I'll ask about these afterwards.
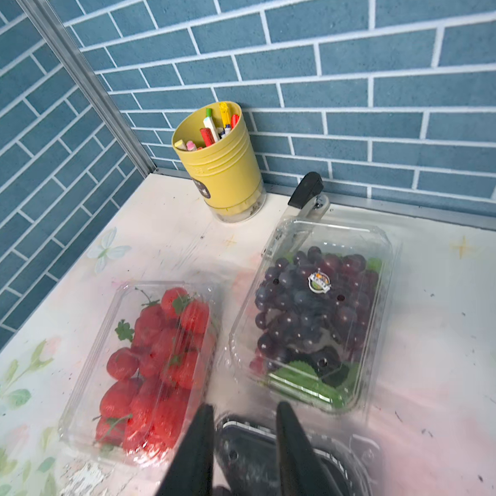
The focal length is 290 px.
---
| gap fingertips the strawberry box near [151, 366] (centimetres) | 29.5 |
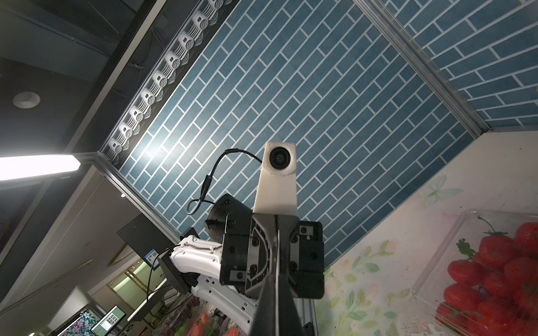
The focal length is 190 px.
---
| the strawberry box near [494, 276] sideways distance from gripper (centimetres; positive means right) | 32.8 |
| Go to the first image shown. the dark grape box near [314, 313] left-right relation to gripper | right |
